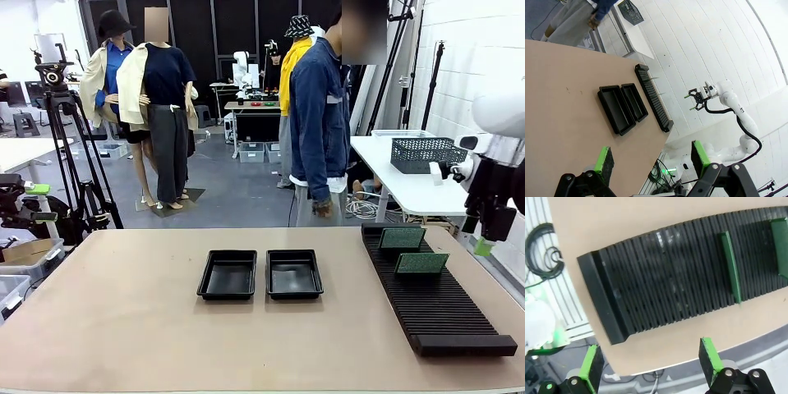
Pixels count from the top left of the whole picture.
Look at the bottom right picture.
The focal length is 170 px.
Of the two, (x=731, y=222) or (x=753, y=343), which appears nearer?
(x=731, y=222)

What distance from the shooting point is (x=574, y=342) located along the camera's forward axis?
134.2cm

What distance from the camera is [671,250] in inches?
11.57

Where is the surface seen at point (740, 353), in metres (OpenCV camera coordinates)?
(0.771, 0.531, 1.409)

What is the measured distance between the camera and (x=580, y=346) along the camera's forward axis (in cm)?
134.8

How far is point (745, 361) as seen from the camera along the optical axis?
143.3cm

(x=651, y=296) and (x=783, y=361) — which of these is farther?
(x=783, y=361)

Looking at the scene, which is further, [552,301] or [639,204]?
[552,301]

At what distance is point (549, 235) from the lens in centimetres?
43.7

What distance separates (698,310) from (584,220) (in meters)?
0.284

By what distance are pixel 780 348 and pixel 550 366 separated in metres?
2.339

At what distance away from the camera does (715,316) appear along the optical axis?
1.134 ft

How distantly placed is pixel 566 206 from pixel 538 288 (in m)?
0.311

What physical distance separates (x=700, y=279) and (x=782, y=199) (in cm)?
28.4

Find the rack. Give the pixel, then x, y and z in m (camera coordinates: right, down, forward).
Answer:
(664, 286), at (0.014, -0.016, 0.313)

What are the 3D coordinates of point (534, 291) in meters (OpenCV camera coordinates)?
(-0.403, -0.017, 0.468)

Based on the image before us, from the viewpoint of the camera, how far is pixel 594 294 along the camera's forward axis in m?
0.291

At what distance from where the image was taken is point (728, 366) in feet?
0.317
